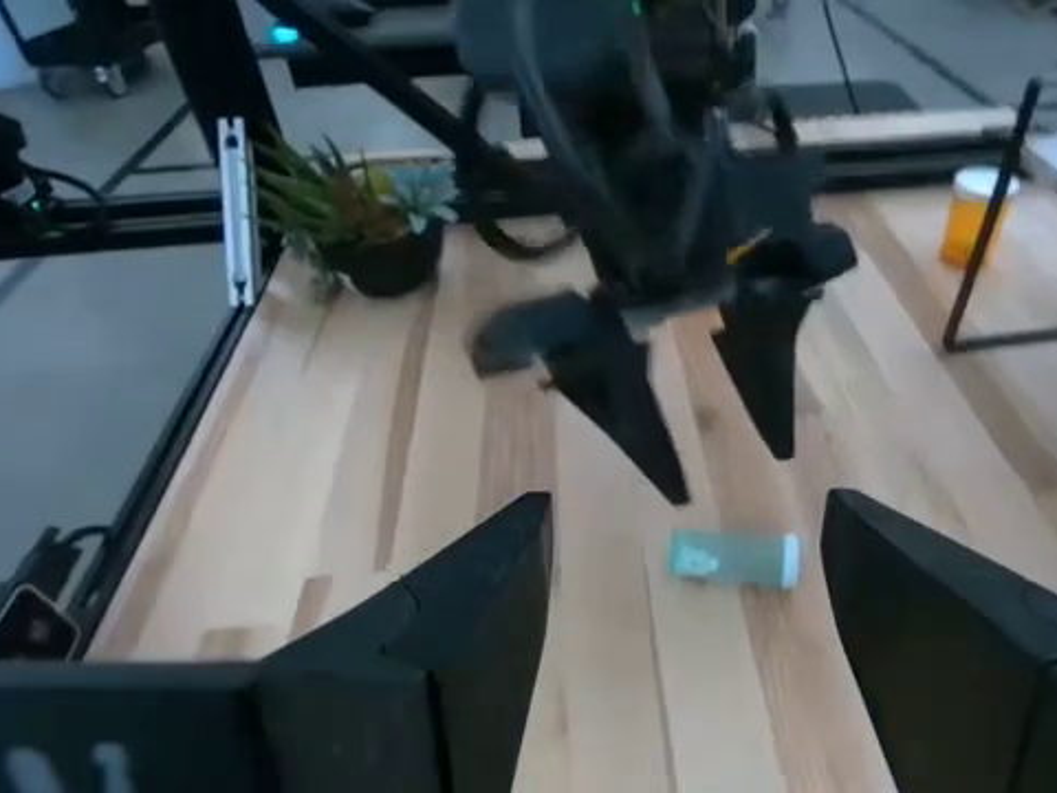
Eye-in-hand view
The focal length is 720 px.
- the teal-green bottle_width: 3 cm.
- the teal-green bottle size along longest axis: 7 cm.
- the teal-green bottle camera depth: 36 cm.
